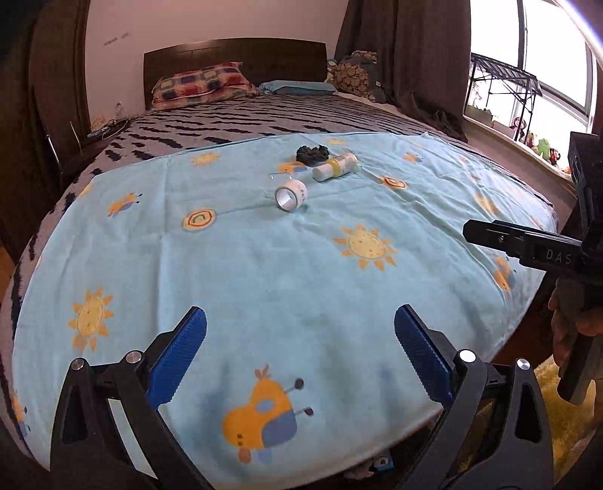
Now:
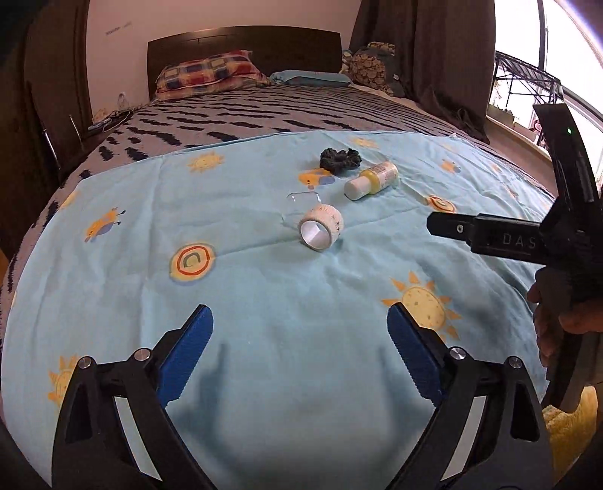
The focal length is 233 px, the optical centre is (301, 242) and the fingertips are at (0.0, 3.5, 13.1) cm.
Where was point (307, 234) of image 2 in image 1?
[281, 200]
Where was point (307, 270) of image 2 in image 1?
[280, 222]
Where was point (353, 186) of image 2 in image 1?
[319, 170]
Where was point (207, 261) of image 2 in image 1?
[210, 218]
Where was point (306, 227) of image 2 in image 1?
[280, 195]
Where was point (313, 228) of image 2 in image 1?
[285, 196]
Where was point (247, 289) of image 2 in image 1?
[238, 232]
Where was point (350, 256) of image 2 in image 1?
[313, 214]
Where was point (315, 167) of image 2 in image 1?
[292, 161]
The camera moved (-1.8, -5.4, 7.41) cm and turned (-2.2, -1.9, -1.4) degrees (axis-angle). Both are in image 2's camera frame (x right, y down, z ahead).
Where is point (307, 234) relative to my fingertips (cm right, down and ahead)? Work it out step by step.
Match in image 1: (281, 200)
Lens distortion: small
Corrected for the turn = (281, 200) rotated by (2.2, 1.9, 1.4) degrees = (290, 190)
Disparity in y = 190 − 234 = -44 px
Pixels from centre = 190 − 242 = -52 px
Depth = (focal length × move down − pixels from centre × move ahead) / disparity = (233 × (-5.4) − (-52) × 7.41) / (-44) = (-1258.2 − (-385.32)) / (-44) = -872.88 / (-44) = 19.8 cm
Right of the camera = (x − centre x) × depth / focal length = (307 − 301) × 19.8 / 233 = 0.5 cm
Down from the camera = (y − centre y) × depth / focal length = (234 − 242) × 19.8 / 233 = -0.7 cm
From the fingertips = (right, down, depth) − fingertips = (0.5, -0.7, 19.8) − (0.0, 3.5, 13.1) = (0.5, -4.2, 6.7) cm
Is that point where the fingertips would close? no
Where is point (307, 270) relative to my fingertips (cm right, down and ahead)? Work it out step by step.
Match in image 1: (280, 222)
Lens distortion: small
Corrected for the turn = (280, 222) rotated by (2.2, 1.9, 1.4) degrees = (288, 213)
Disparity in y = 213 − 270 = -57 px
Pixels from centre = 213 − 242 = -29 px
Depth = (focal length × move down − pixels from centre × move ahead) / disparity = (233 × (-5.4) − (-29) × 7.41) / (-57) = (-1258.2 − (-214.89)) / (-57) = -1043.31 / (-57) = 18.3 cm
Right of the camera = (x − centre x) × depth / focal length = (307 − 301) × 18.3 / 233 = 0.5 cm
Down from the camera = (y − centre y) × depth / focal length = (270 − 242) × 18.3 / 233 = 2.2 cm
From the fingertips = (right, down, depth) − fingertips = (0.5, 2.2, 18.3) − (0.0, 3.5, 13.1) = (0.5, -1.3, 5.2) cm
Is that point where the fingertips would close? no
